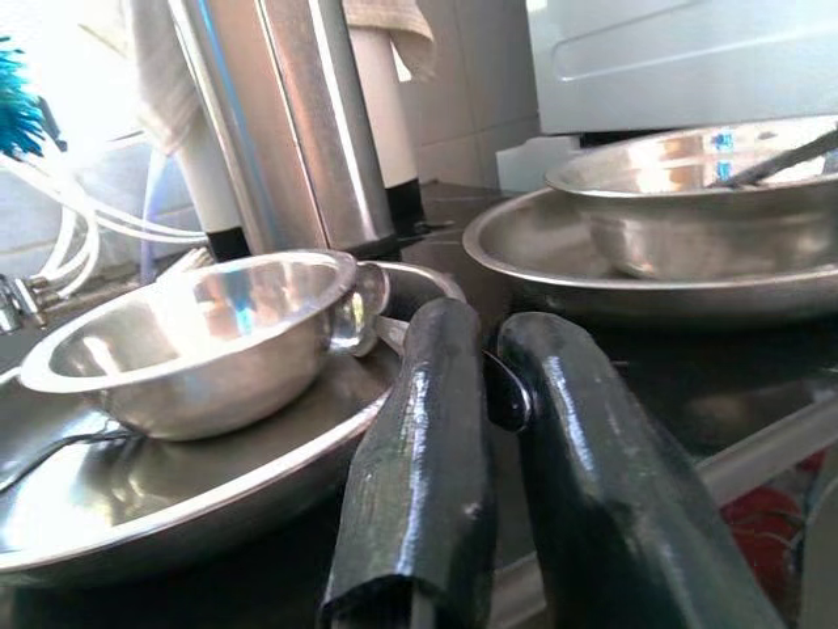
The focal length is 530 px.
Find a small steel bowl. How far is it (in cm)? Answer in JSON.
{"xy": [231, 326], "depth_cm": 23.6}
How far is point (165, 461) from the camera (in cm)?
18.6
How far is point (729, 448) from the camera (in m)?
0.141
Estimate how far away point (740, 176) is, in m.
0.194
